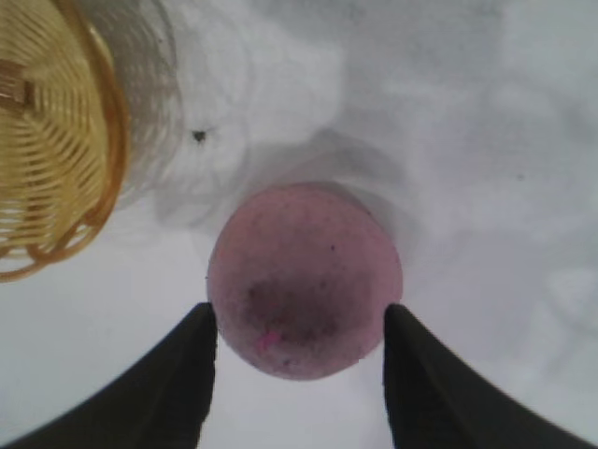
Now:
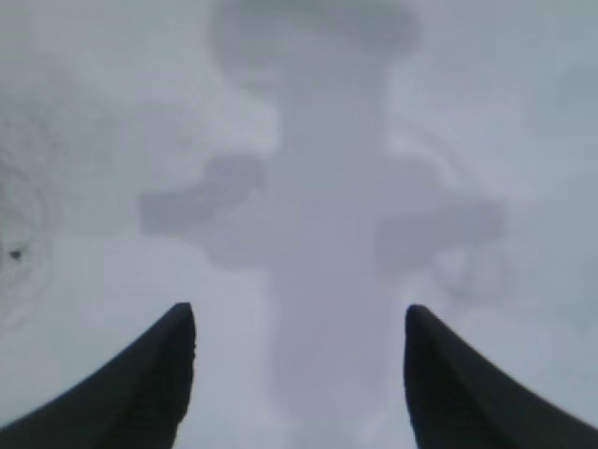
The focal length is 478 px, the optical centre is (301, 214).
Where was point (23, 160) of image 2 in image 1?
[235, 0]
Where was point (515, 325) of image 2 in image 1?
out of view
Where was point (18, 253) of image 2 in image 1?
[199, 134]
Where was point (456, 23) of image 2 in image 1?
out of view
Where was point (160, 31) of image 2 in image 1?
out of view
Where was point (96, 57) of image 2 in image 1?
out of view
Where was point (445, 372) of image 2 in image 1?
on the gripper
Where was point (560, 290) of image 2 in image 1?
out of view
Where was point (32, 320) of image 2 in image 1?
[197, 224]
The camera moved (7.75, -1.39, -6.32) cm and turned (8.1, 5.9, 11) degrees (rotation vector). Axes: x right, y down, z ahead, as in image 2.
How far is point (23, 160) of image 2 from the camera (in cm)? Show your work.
Same point in image 1: (235, 0)
Lens distortion: small
Without the rotation = (235, 0) rotated by (-8.1, -5.9, -11) degrees = (156, 93)
Disparity in x = 156 - 23 = 133 px
Pixels from centre = 156 - 301 = -145 px
Depth = (focal length * move right - pixels from centre * move ahead) / disparity = (478 * 7.75 - (-145) * (-6.32)) / 133 = (3704.5 - 916.4) / 133 = 2788.1 / 133 = 21.0 cm
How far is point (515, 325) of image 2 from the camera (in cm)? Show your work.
Same point in image 1: out of view, so can't triangulate
Depth ~ 23.7 cm
